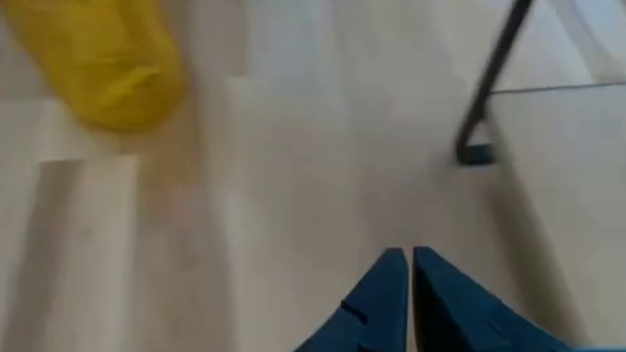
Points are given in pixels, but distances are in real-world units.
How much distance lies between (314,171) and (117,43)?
102mm

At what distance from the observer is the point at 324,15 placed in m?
0.291

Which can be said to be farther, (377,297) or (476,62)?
(476,62)

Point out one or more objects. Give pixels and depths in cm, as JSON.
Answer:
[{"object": "amber vase", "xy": [91, 44], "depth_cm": 19.5}]

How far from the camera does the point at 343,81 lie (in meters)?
0.260

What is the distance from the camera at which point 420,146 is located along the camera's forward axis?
0.235 meters

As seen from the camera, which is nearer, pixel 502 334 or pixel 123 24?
pixel 502 334

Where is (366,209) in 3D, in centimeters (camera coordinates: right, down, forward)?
(2.6, 1.6, 21.4)

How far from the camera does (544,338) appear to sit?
0.192 ft

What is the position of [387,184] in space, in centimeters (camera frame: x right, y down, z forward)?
(3.8, 0.5, 22.2)

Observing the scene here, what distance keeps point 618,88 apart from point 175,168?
21.6 centimetres

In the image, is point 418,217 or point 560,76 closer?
point 418,217

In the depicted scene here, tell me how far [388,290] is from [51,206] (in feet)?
0.626

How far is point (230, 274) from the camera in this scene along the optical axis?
198mm

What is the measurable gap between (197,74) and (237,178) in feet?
0.243

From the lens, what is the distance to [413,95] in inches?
10.03

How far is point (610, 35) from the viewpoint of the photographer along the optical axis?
0.939ft

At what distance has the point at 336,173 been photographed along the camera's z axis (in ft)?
0.739
